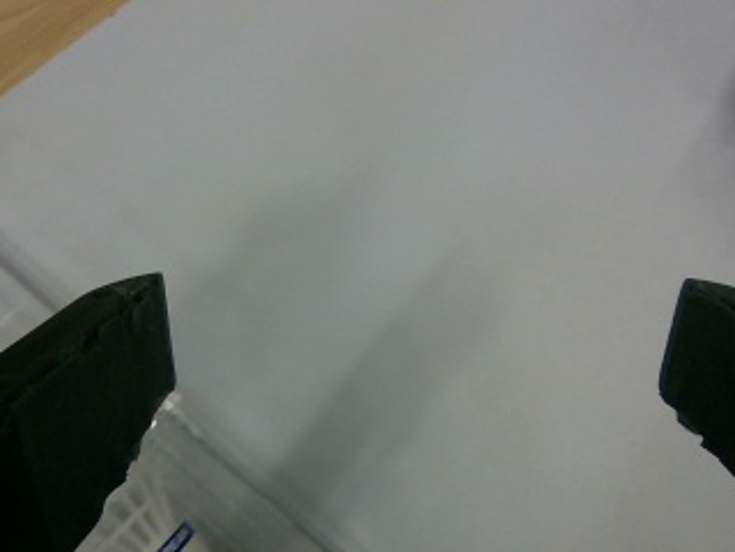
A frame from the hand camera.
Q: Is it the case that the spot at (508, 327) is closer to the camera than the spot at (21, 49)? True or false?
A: True.
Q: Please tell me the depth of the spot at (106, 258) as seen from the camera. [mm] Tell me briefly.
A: The spot at (106, 258) sits about 243 mm away.
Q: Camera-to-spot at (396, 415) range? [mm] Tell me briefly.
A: Estimated at 219 mm.
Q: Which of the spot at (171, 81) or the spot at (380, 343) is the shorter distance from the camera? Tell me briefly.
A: The nearer one is the spot at (380, 343).
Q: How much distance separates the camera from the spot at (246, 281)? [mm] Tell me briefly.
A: It's roughly 241 mm from the lens.
